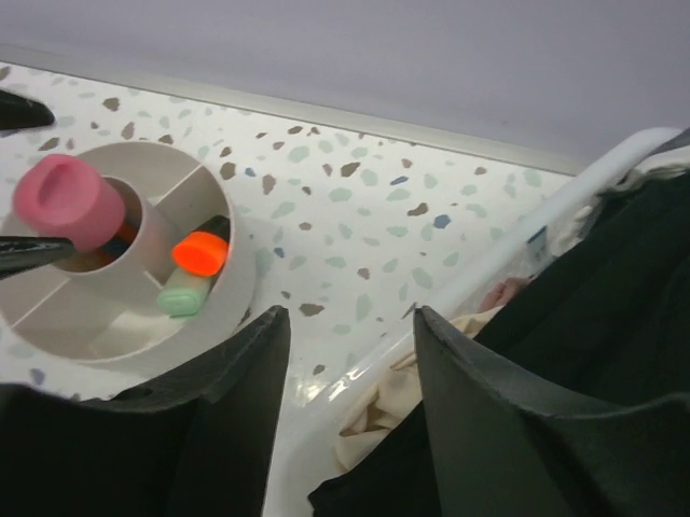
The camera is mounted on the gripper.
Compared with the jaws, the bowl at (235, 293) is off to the left.
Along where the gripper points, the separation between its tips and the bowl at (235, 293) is 3 inches.
